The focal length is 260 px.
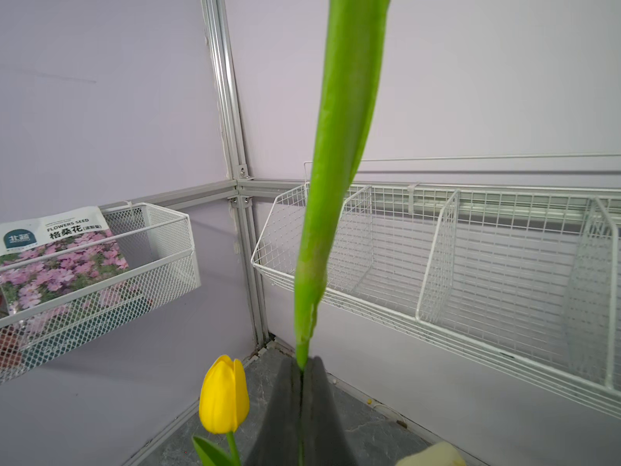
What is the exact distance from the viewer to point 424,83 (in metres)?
0.325

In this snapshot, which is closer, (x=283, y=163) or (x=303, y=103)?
(x=303, y=103)

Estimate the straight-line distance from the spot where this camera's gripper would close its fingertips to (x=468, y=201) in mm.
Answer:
307

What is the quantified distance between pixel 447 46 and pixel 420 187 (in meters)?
0.150

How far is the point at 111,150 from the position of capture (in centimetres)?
39.4

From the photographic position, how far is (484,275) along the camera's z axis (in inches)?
13.81

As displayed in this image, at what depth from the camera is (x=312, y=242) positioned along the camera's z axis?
0.245ft

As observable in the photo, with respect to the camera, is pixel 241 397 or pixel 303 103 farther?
pixel 303 103

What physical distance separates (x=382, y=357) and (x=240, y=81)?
55.8 centimetres

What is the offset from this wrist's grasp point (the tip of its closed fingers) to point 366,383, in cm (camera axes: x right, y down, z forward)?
(11.1, 22.0, 41.5)

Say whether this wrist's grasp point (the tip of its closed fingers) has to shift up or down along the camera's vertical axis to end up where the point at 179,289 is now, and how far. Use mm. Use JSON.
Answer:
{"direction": "down", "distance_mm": 24}

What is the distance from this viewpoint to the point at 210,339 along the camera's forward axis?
57.5cm

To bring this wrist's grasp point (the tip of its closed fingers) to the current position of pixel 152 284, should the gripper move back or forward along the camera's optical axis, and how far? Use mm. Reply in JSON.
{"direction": "forward", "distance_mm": 228}

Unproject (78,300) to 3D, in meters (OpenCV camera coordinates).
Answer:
(-0.248, 0.067, 0.268)

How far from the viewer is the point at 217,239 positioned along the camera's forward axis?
1.841ft

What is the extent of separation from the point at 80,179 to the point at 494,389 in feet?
2.139

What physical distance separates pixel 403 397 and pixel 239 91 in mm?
618

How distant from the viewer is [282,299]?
23.96 inches

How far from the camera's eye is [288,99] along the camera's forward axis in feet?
1.492

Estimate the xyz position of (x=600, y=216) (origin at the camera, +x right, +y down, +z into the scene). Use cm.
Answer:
(26.2, -1.4, 24.9)

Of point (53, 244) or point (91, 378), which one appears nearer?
point (53, 244)

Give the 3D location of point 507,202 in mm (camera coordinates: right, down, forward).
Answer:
(215, -31, 298)

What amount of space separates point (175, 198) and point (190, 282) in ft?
0.598

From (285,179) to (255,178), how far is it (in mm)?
84

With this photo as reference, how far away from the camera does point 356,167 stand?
0.227 ft

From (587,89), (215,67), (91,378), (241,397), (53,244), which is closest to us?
(241,397)

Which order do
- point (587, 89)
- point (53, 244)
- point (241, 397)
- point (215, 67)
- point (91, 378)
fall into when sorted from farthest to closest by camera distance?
point (215, 67), point (91, 378), point (53, 244), point (587, 89), point (241, 397)
